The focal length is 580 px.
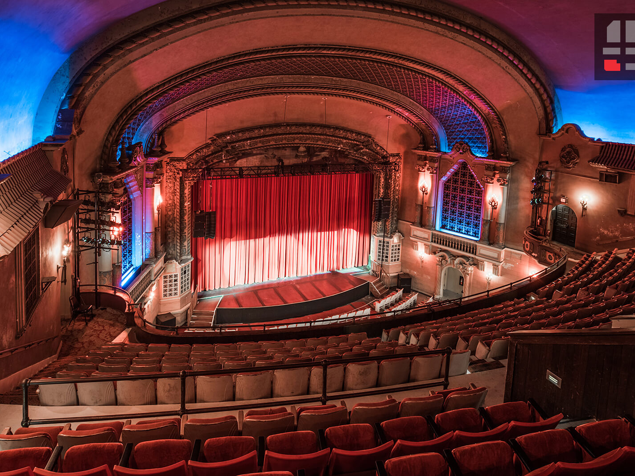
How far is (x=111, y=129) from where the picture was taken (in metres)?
13.3

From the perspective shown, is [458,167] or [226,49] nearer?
[226,49]

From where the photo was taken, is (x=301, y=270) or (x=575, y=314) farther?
(x=301, y=270)

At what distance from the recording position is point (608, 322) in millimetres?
7266

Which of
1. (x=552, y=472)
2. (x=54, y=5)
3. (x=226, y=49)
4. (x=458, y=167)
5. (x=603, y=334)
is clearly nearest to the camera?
(x=552, y=472)

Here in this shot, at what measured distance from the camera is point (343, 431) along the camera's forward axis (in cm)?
451

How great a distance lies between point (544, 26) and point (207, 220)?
10.7m

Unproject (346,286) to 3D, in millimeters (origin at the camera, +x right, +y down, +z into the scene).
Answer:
(1052, 1756, 20739)

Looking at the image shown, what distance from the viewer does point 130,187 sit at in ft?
49.6

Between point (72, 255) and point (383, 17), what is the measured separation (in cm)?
835

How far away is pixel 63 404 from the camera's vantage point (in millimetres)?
6051

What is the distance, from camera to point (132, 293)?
14359 millimetres

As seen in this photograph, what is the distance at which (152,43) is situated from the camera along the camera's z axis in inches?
445

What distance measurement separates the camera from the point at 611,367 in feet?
17.0

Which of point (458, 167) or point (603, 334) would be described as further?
point (458, 167)

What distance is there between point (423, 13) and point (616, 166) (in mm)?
6464

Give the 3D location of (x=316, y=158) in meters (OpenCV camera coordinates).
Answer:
(-0.04, -2.82, 20.49)

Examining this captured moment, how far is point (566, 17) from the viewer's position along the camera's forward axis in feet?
39.5

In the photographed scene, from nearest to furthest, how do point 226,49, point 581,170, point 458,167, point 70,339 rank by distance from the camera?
point 70,339, point 226,49, point 581,170, point 458,167

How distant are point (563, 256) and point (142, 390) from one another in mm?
12017

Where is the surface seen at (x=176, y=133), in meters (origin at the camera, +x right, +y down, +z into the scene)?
(-4.17, -3.11, 17.13)

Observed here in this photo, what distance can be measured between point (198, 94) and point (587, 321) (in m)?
11.8

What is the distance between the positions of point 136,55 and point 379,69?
7.41 m
